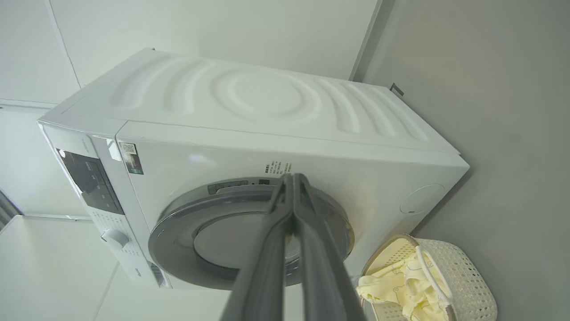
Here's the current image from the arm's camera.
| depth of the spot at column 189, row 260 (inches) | 22.6 |
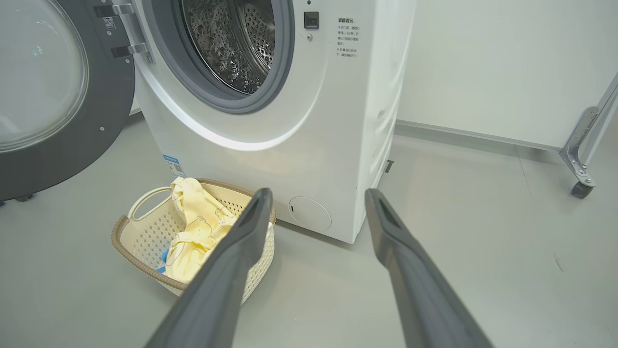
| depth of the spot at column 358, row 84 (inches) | 13.9 |
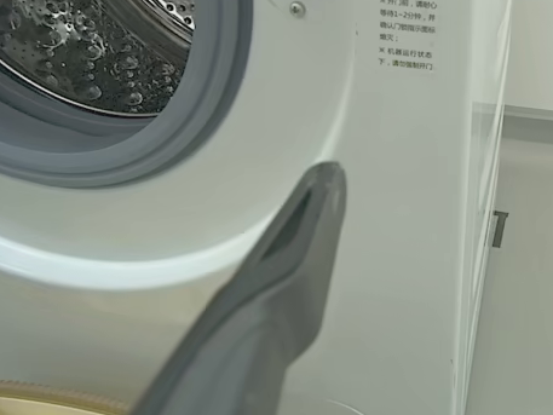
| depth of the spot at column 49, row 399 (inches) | 21.2 |
